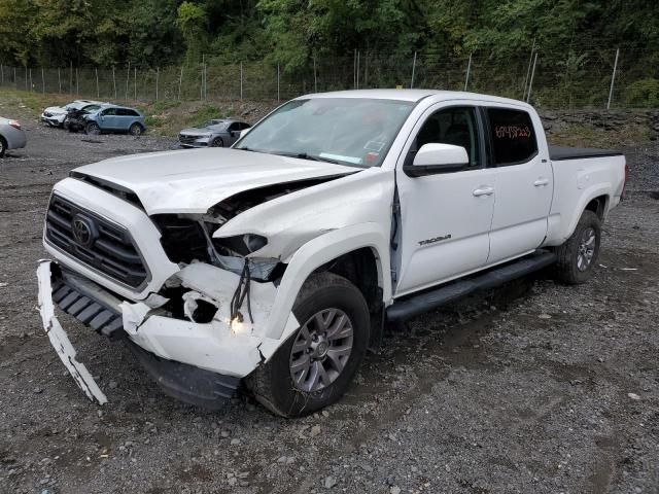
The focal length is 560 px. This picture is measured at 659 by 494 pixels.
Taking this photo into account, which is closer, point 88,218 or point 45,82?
point 88,218

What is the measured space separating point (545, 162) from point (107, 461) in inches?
170

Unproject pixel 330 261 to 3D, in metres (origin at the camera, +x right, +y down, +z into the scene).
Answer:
(0.00, 0.09, 3.33)

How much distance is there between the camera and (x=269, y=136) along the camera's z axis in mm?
4570

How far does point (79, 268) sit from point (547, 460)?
9.47ft

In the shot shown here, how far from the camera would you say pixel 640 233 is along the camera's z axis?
8664mm

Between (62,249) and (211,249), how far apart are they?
1140mm

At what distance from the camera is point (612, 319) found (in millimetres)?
5230

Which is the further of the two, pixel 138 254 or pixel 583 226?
pixel 583 226

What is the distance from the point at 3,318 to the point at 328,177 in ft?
9.86

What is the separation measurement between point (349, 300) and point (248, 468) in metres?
1.08

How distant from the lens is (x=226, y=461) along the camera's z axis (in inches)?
116

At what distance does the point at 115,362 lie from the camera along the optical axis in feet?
12.7

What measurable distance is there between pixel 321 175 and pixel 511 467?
1.94 metres

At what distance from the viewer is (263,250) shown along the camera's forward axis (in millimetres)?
2859

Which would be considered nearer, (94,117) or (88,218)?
(88,218)

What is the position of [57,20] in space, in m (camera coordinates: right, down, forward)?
(-21.82, -18.19, 45.09)

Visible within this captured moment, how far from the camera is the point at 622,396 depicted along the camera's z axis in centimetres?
382

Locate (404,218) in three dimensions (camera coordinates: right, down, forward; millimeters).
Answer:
(485, -184, 3658)

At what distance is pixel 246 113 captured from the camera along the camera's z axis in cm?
2970

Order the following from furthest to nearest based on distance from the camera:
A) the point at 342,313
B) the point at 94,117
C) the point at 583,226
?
the point at 94,117
the point at 583,226
the point at 342,313

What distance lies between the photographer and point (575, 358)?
4379 mm

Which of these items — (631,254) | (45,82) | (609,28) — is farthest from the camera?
(45,82)
